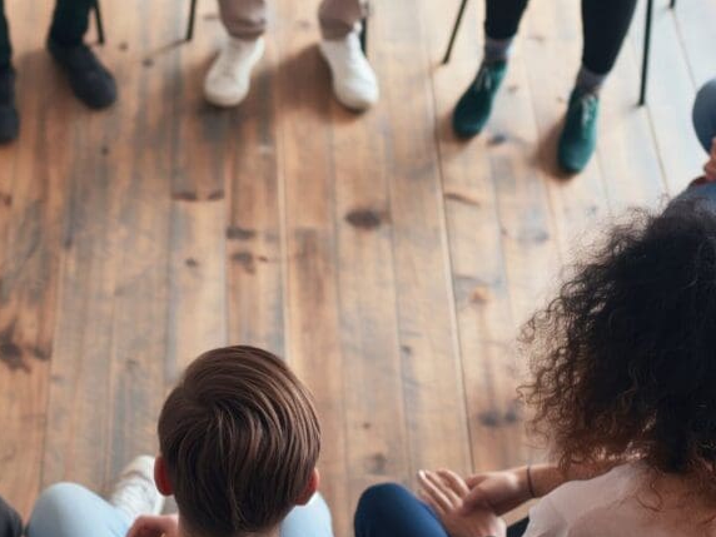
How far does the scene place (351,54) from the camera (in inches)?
106

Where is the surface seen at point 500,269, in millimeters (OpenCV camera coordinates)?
(301, 3, 2450)

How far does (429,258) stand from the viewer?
8.03ft

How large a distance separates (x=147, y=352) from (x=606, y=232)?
1.15 m

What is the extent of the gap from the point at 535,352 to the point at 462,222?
3.34 ft

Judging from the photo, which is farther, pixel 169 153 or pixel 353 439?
pixel 169 153

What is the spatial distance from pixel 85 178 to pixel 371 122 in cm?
68

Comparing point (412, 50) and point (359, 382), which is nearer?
point (359, 382)

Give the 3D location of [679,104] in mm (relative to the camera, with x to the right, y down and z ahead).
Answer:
(768, -394, 2805)

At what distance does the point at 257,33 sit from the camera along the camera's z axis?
2655mm

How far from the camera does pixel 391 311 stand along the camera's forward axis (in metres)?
2.35

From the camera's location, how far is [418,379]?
225 centimetres

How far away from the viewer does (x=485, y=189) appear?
2.59 meters

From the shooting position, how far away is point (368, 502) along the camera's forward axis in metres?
1.66

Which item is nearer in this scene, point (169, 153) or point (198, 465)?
point (198, 465)

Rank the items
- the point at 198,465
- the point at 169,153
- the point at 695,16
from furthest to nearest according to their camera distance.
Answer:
the point at 695,16 → the point at 169,153 → the point at 198,465

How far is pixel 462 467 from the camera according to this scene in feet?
7.00

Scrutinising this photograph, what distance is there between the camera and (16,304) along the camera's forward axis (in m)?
2.24

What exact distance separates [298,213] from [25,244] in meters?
0.59

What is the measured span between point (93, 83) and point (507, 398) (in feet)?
3.93

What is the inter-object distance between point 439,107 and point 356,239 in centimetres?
47

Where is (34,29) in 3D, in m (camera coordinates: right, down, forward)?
(-0.80, -0.60, 2.76)

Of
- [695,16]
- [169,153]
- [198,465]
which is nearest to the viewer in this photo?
[198,465]
